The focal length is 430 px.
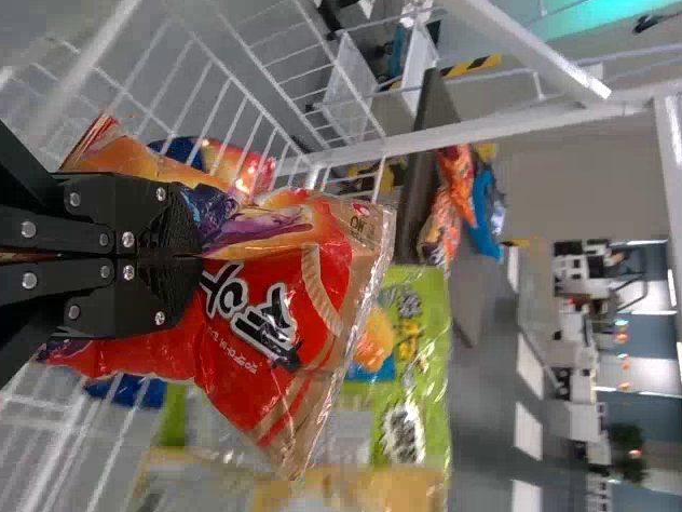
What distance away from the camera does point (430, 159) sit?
1307 millimetres

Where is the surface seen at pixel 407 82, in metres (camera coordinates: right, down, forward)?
(0.297, -0.776, 1.886)

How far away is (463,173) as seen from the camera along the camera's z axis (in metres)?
1.37

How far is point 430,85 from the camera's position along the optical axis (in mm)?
1385

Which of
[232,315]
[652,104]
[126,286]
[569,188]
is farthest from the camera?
[569,188]

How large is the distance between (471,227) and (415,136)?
1.15 metres

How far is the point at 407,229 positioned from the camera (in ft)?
3.80

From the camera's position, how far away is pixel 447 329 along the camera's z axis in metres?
0.33

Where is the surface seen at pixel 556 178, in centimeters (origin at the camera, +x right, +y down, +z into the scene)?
(94.3, -33.9, 184.2)

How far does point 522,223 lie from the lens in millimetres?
2099

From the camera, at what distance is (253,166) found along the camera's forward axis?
452 mm

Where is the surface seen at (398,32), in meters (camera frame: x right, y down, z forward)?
(0.369, -1.428, 2.689)

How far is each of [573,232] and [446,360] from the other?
2.01 metres

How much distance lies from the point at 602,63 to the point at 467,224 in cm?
87.0

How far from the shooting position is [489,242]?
1.61m

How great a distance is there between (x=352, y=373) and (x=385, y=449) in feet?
0.20

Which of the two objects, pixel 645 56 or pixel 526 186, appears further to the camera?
pixel 526 186

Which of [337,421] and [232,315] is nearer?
[232,315]

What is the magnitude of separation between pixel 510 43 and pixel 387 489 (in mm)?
336

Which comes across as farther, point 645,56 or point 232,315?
point 645,56

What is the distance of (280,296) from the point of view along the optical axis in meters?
0.18

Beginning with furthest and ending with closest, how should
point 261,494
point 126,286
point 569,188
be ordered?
point 569,188, point 261,494, point 126,286

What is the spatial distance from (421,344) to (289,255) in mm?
176
